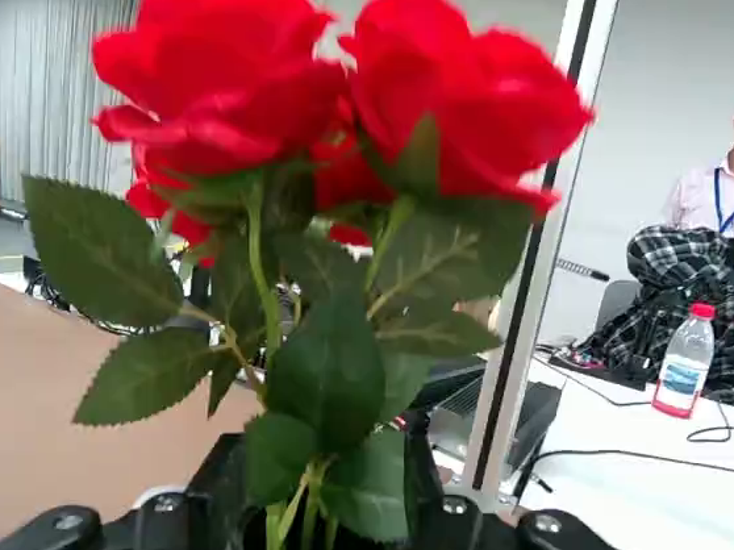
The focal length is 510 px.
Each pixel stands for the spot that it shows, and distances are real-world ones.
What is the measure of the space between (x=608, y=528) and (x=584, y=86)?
18.30 inches

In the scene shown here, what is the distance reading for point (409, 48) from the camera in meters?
0.154

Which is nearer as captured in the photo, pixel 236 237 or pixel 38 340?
pixel 236 237

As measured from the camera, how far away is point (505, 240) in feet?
0.581

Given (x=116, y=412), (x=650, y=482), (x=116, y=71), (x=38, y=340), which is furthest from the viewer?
(x=38, y=340)

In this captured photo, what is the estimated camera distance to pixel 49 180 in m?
0.150

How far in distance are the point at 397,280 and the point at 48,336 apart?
84.4 cm

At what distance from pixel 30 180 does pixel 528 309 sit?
44.1 cm

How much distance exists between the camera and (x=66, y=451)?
1.728 ft

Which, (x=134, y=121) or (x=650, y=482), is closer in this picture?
(x=134, y=121)

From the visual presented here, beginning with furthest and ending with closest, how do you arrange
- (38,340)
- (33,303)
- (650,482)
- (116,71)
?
(33,303) > (38,340) > (650,482) > (116,71)

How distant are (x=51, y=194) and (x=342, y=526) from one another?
166 millimetres

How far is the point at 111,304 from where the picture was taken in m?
0.170

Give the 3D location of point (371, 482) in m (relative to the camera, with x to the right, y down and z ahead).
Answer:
(0.002, 0.080, 0.195)

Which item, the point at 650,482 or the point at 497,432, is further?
the point at 650,482

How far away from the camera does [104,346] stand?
2.687 ft

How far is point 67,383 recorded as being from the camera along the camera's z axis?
678 mm

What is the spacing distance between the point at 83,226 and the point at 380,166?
0.097 m

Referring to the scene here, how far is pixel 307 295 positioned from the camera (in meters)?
0.177

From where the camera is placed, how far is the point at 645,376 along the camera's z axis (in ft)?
3.537

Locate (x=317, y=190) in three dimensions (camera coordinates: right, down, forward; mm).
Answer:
(-18, -30, 181)

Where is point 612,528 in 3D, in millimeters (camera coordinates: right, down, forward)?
(272, 282, 561)

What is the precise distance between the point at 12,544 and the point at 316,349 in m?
0.087
